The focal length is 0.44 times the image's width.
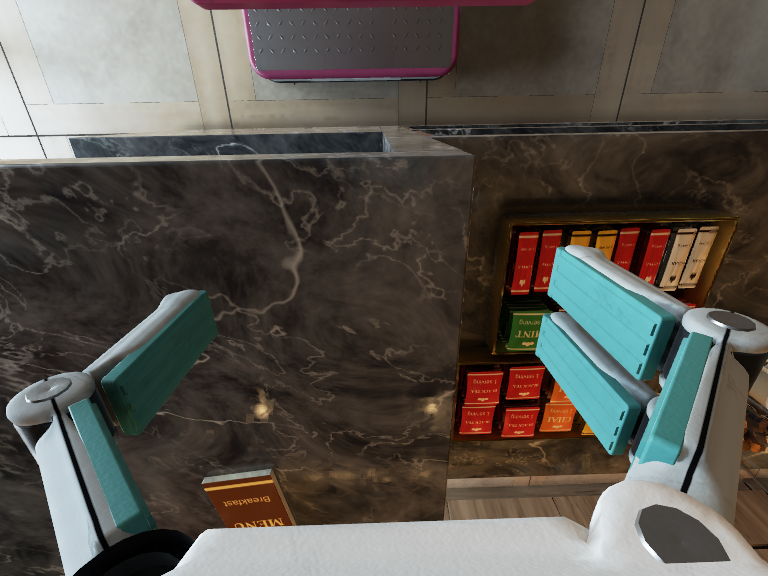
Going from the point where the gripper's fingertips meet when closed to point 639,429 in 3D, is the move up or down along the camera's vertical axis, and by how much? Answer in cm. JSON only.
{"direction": "down", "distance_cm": 3.0}

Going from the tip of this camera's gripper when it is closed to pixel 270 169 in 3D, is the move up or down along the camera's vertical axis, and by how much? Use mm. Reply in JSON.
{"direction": "up", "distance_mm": 101}

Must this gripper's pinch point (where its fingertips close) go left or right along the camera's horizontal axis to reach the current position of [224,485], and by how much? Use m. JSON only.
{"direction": "left", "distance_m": 0.190}

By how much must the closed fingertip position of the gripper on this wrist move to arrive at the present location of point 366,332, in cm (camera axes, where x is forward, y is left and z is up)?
(22.0, 1.6, -3.7)

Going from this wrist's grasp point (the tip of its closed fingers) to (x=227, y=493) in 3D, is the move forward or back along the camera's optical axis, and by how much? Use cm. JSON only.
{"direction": "forward", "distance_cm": 30.5}

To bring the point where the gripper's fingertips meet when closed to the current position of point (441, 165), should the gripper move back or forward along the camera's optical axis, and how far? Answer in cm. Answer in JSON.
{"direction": "forward", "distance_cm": 15.4}

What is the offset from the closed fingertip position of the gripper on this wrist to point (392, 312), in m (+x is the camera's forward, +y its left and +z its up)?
(0.211, -0.010, -0.016)

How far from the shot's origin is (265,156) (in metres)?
0.300

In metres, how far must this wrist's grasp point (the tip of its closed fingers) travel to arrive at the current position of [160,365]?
0.070

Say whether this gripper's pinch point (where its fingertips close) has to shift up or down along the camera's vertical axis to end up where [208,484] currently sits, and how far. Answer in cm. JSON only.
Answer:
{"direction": "down", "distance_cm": 22.8}

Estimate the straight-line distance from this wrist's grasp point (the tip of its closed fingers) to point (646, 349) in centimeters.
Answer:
7.9

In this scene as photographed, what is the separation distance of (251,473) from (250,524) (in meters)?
0.091

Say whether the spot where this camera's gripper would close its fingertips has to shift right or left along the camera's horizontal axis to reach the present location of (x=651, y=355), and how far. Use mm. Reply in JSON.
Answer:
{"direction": "right", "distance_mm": 63}

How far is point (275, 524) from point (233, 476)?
97 mm

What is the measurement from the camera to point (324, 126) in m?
1.191

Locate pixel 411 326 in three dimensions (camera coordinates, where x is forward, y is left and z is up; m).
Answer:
(0.348, -0.027, -0.038)

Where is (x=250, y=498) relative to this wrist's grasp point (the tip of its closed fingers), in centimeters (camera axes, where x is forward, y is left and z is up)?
(31.0, 16.3, -25.3)

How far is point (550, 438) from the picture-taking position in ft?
2.375

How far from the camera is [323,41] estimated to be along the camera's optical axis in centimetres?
89.1

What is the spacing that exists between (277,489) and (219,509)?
0.274 feet
